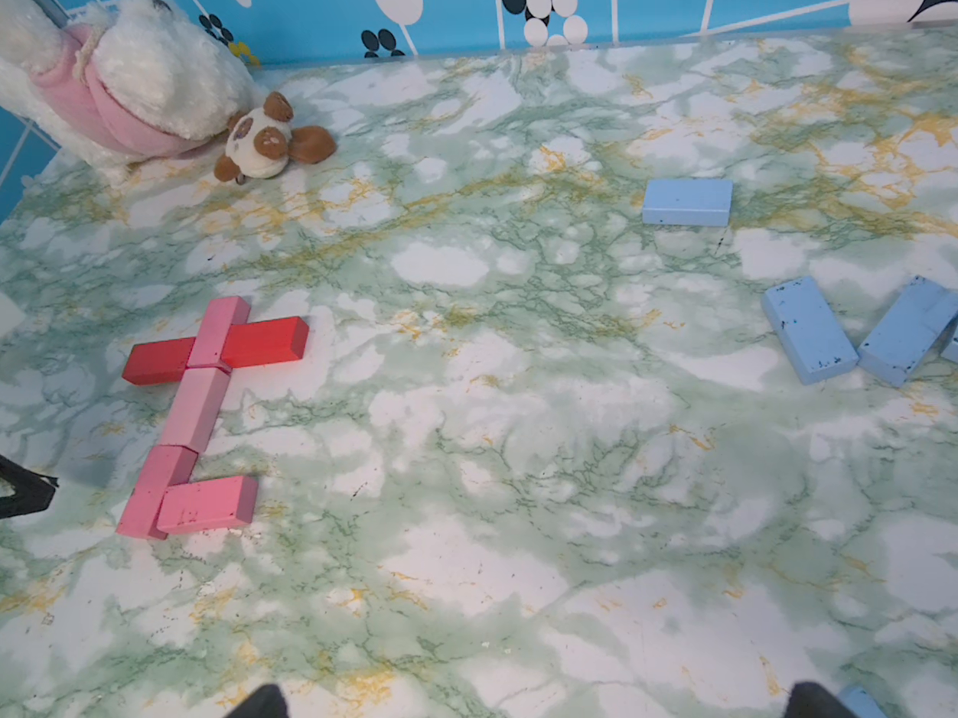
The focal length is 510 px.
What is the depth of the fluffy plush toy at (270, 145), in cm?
44.8
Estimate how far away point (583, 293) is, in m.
0.365
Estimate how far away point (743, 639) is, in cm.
25.8
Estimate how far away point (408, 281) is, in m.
0.403
